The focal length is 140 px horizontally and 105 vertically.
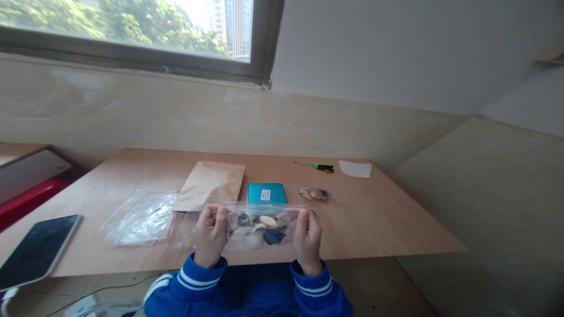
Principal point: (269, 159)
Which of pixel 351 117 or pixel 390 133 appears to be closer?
pixel 351 117

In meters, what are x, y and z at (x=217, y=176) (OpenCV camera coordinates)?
(-0.178, 0.076, 0.483)

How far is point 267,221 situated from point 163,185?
1.410 feet

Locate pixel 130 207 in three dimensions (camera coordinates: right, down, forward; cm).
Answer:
(-38.8, 17.8, 39.5)

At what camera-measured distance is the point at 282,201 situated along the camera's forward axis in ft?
1.524

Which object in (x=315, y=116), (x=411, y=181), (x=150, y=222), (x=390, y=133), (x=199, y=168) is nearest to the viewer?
(x=150, y=222)

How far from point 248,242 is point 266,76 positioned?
0.579 meters

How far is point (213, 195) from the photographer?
42.4 centimetres

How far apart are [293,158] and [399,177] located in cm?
69.4

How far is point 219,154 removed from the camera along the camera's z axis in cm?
67.5

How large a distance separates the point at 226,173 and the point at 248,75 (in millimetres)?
429

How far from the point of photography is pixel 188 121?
53.5 cm

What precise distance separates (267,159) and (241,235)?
47.2 centimetres

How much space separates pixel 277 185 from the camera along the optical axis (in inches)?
20.30

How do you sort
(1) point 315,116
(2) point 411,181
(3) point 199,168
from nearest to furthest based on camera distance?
(3) point 199,168
(1) point 315,116
(2) point 411,181

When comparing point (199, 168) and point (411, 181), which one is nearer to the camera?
point (199, 168)

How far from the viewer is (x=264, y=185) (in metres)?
0.513

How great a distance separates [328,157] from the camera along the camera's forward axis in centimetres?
74.3

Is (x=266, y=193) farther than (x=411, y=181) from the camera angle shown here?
No

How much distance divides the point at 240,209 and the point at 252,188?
0.778ft

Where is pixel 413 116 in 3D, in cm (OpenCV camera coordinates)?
(59.2, -23.4, 57.6)

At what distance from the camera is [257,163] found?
0.644m

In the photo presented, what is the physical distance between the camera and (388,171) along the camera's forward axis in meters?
0.857
